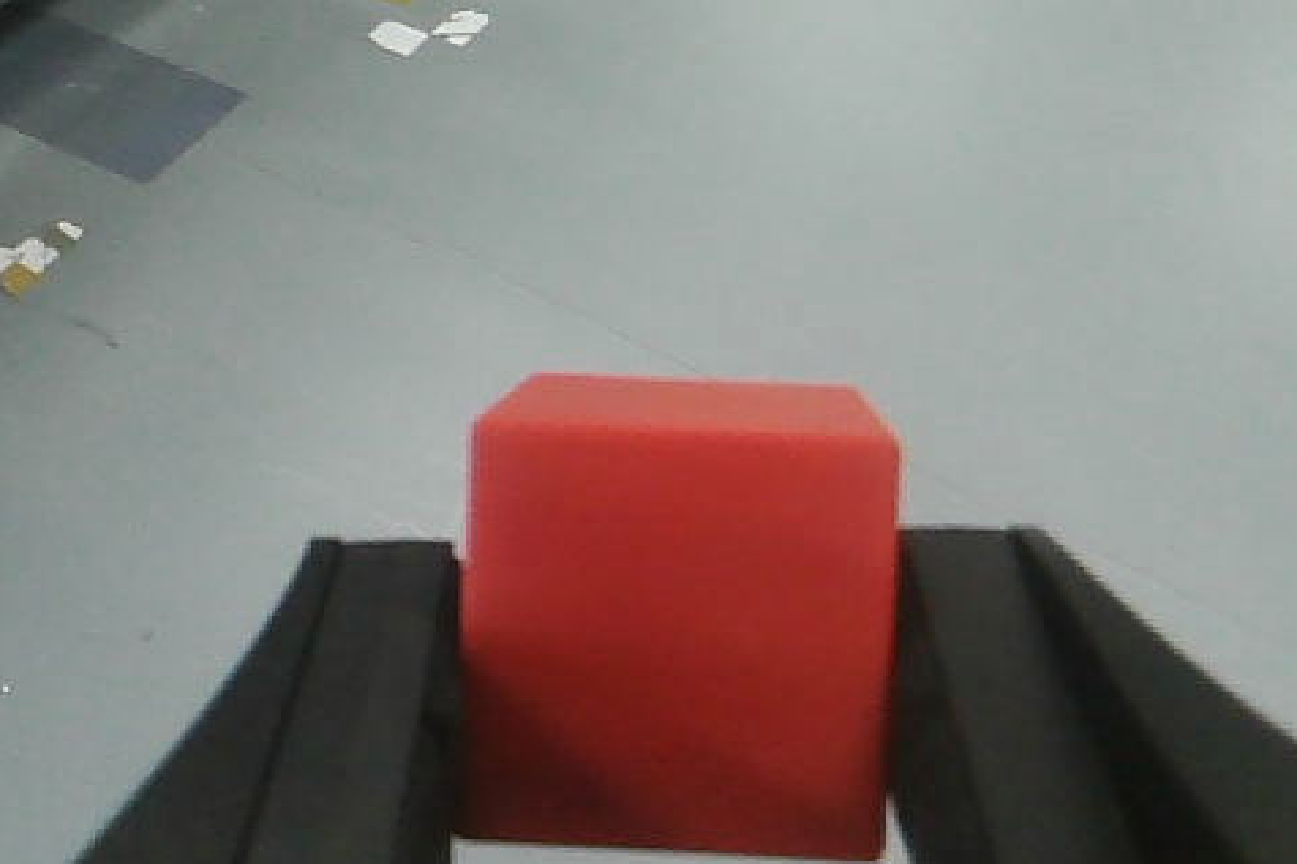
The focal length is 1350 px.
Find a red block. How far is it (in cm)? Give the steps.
Location: (682, 579)
Edge pixels: (463, 604), (893, 625)
Span in pixels = sqrt((893 - 463)^2 + (625 - 604)^2) = 431 px
Real span: about 4.1 cm
Depth = focal length * real span / span in pixels = 1350 * 4.1 / 431 = 12.8 cm
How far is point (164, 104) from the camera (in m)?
1.615
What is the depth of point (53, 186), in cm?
152.7
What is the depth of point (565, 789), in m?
0.126
